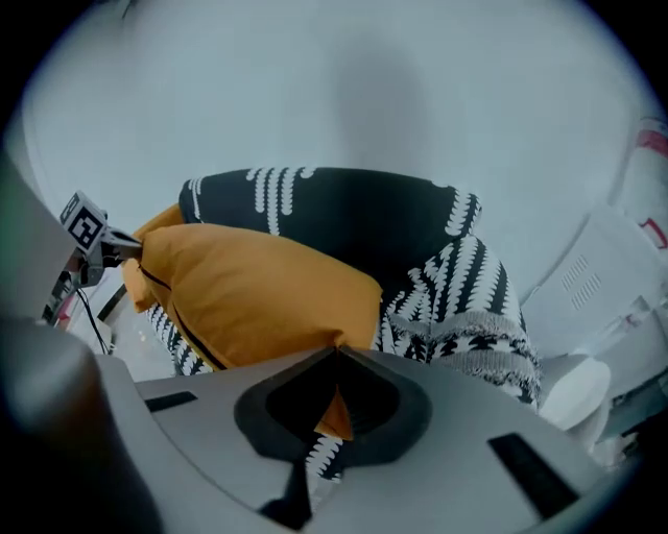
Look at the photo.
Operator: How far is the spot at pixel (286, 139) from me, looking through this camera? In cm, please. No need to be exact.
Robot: 43 cm from the camera.
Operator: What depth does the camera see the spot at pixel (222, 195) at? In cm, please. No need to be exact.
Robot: It's 60 cm away.
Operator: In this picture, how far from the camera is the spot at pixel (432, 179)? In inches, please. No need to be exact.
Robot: 14 in from the camera.
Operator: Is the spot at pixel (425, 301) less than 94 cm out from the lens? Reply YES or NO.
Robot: YES.
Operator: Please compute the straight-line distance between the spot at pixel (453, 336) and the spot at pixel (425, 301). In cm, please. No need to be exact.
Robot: I'd say 18 cm.
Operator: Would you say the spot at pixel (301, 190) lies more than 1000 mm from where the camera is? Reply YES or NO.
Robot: NO.
